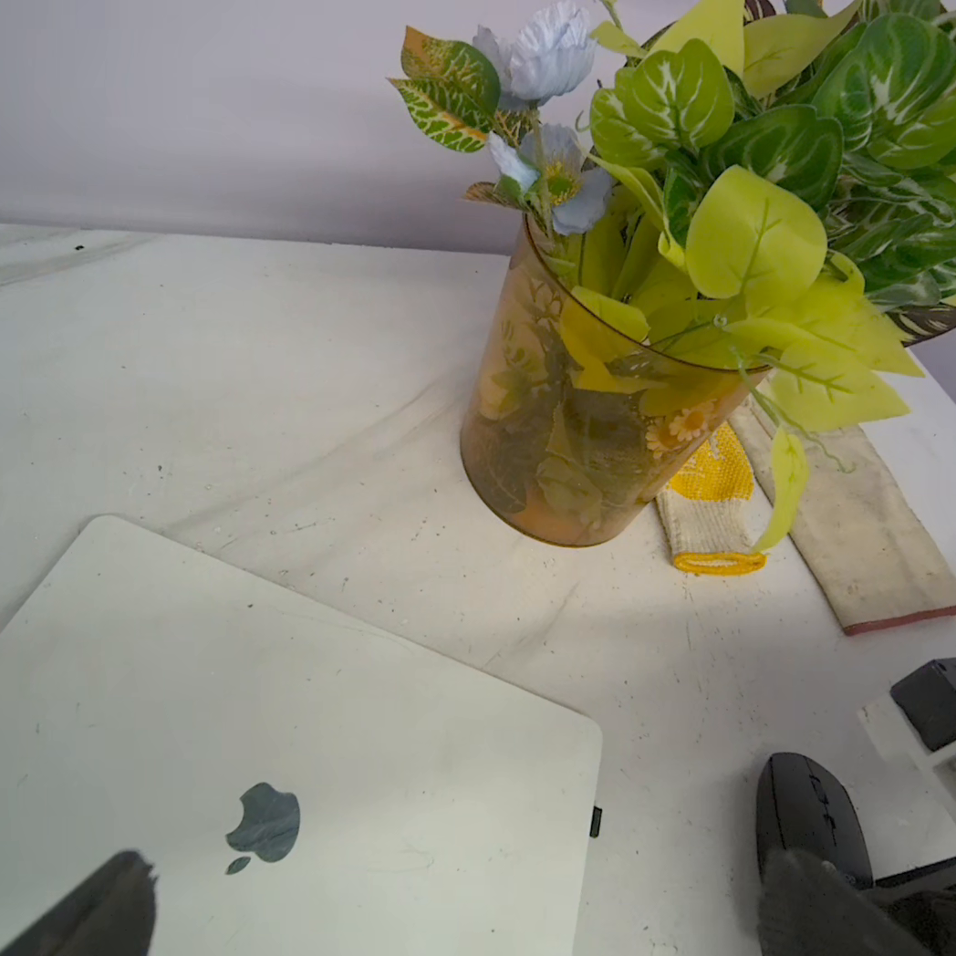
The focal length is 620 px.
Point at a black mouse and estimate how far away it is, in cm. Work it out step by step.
Location: (809, 818)
Endpoints: (755, 817), (858, 822)
Size in pixels = √((858 - 755)² + (822 - 817)²) = 103 px
True size ≈ 5.6 cm
Distance from the camera = focal length × true size / size in pixels = 620 × 5.6 / 103 = 33.7 cm
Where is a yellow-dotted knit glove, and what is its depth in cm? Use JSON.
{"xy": [700, 503], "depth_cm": 47.4}
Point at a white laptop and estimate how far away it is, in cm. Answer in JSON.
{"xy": [359, 951], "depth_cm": 26.7}
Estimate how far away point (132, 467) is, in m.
0.37
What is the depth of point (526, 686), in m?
0.36
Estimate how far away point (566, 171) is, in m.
0.28
